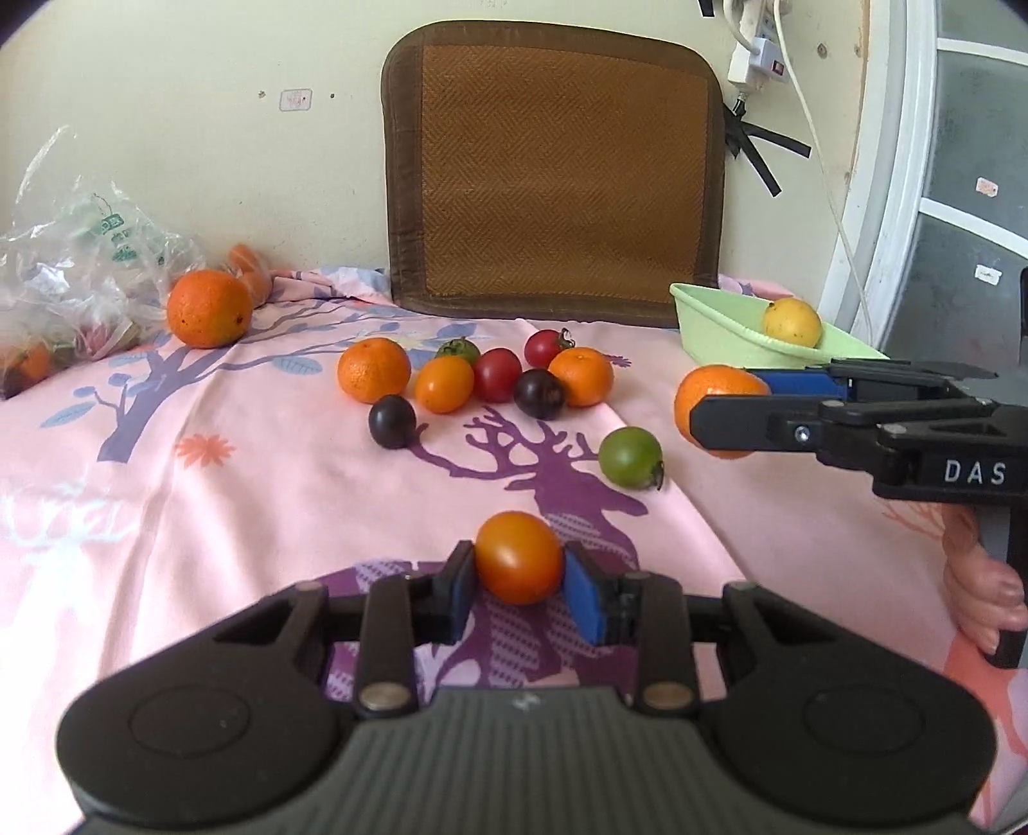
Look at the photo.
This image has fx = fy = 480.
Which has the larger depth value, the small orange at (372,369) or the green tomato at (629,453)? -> The small orange.
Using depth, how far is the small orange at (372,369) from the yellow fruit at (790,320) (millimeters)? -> 365 millimeters.
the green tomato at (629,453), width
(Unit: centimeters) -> 2.9 centimeters.
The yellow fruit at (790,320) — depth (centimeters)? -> 38.7 centimeters.
